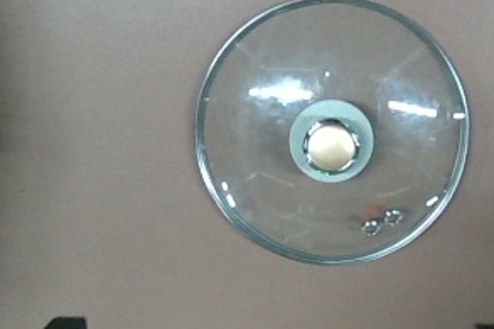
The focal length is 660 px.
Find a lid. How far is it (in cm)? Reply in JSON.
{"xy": [334, 120], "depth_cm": 52.7}
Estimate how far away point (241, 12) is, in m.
0.568
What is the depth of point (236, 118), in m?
0.580
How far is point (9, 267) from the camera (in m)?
0.606
